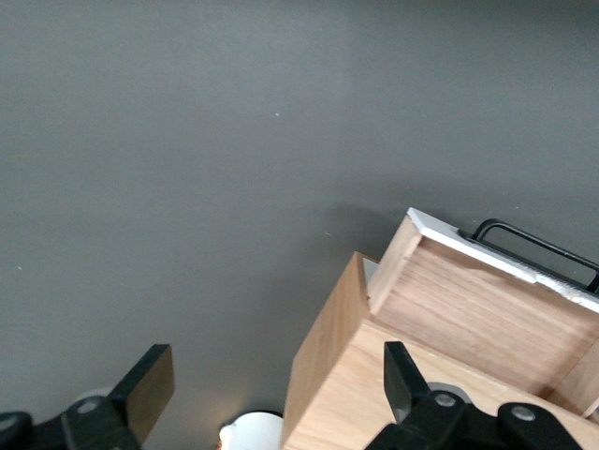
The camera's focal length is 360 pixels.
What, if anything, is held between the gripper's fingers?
Nothing
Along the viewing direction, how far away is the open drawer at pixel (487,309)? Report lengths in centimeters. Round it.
Approximately 48 cm
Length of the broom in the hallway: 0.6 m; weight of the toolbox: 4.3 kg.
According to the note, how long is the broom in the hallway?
0.6 m
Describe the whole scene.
A light wooden unit with an open, empty drawer sits on a plain grey surface at the right. The drawer has a white front and a black handle. Black gripper fingers show along the bottom edge, with part of a white object between them.
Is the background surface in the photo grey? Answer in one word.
Yes
